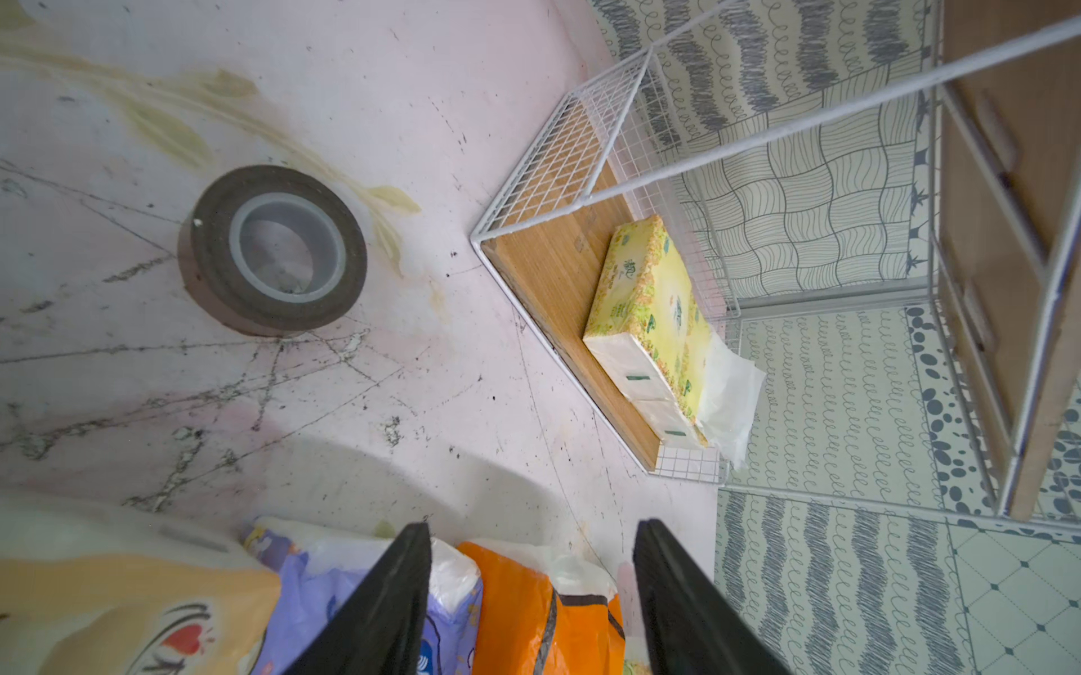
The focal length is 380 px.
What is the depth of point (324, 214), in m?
0.148
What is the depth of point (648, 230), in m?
0.320
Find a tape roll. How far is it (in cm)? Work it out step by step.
Position in the image: (264, 301)
Opposite edges: (262, 165), (282, 334)
Apparent span = √((282 − 262)² + (334 − 165)²) = 170 px
Physical span ≈ 5.7 cm
Distance = focal length × physical span / apparent span = 380 × 5.7 / 170 = 12.7 cm
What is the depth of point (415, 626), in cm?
8.5
